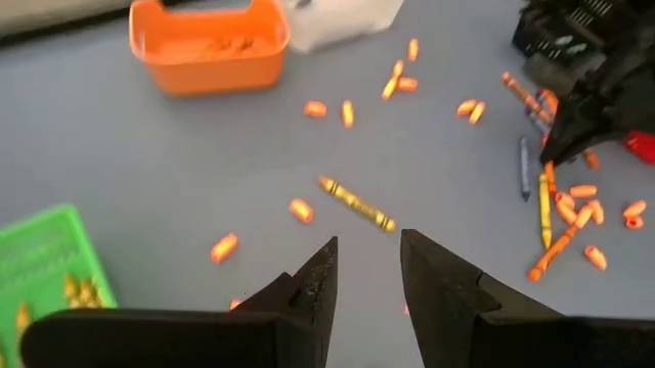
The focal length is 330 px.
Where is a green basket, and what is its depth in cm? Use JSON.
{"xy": [46, 248], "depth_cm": 24.7}
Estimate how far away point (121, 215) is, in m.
0.298
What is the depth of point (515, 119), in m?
0.433
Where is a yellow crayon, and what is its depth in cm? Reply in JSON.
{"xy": [329, 184], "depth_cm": 34.1}
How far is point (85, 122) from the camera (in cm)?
33.7
